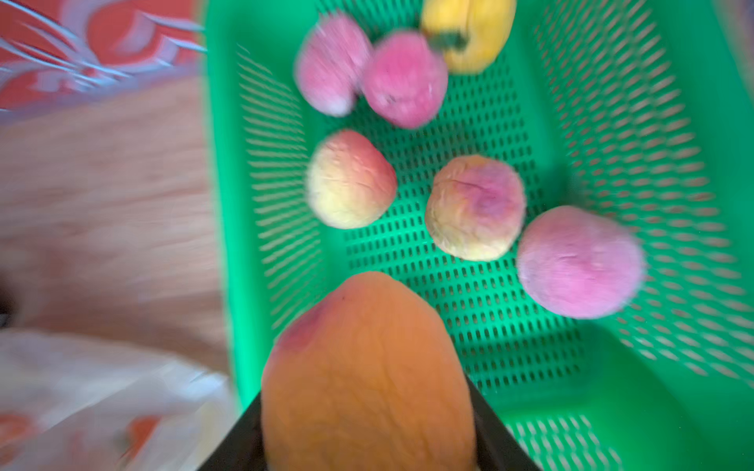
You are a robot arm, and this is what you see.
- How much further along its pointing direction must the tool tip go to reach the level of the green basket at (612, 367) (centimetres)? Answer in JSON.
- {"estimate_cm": 6.4}
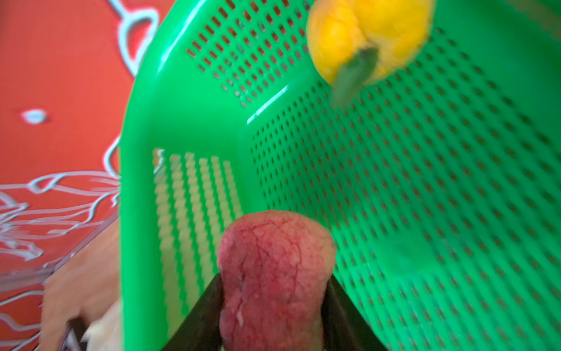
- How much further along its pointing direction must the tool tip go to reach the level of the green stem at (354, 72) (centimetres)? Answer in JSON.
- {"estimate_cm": 6.2}
